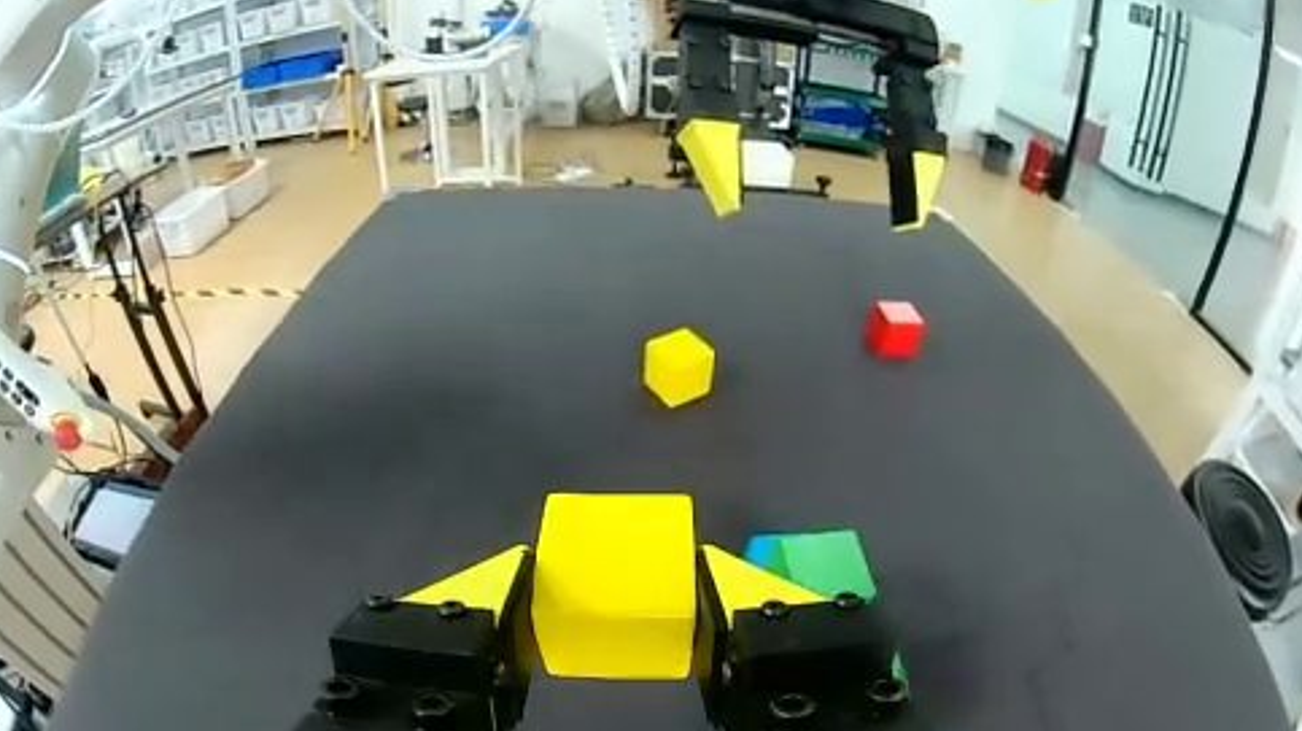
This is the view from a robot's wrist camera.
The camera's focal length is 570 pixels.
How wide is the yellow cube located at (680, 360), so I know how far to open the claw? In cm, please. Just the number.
4.3
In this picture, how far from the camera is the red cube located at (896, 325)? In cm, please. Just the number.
37.0
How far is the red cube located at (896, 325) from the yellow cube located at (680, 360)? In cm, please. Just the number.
16.4
